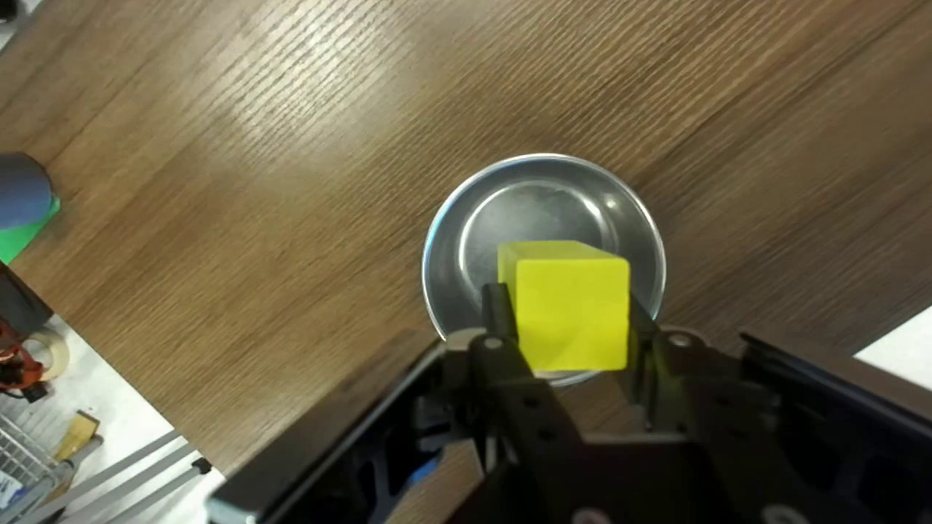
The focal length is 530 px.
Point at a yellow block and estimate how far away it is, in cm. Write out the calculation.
Location: (571, 317)
Opposite edges: (512, 307), (630, 305)
Span in the image = √((630 - 512)² + (307 - 305)²) = 118 px
Physical span ≈ 3.3 cm
Depth = focal length · physical span / span in the image = 530 · 3.3 / 118 = 14.8 cm
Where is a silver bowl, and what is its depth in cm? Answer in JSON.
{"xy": [536, 210], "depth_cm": 30.2}
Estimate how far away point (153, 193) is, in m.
0.315
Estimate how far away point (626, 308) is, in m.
0.150
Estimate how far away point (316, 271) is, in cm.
32.2
